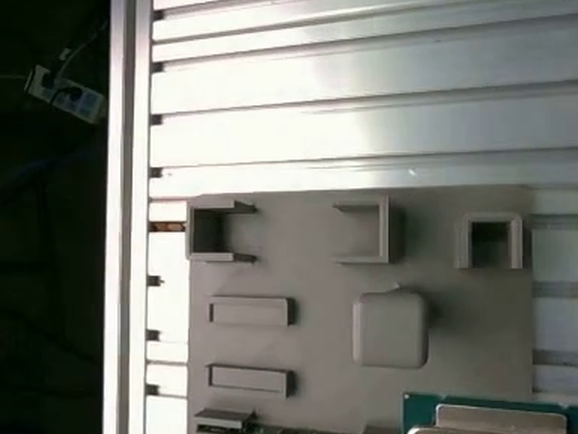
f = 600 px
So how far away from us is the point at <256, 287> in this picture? 0.365m
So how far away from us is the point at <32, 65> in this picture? 1.372m
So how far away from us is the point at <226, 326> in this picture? 0.364m
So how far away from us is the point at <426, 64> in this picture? 0.358m
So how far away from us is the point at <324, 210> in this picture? 0.361m
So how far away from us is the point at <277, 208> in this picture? 0.368m
